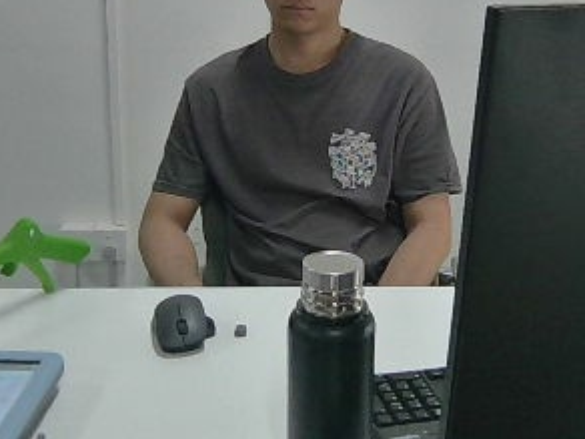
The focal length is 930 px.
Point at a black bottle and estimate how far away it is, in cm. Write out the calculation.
Pixel: (333, 323)
Opposite edges: (290, 391), (370, 392)
Size in pixels = √((370 - 290)² + (392 - 391)²) = 80 px
Real size ≈ 6.4 cm
Distance = focal length · real size / size in pixels = 930 · 6.4 / 80 = 74.4 cm
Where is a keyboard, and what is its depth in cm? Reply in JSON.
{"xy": [407, 397], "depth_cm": 93.2}
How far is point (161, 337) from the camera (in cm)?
105.3
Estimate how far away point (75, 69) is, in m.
2.345
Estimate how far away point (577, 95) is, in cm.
53.3
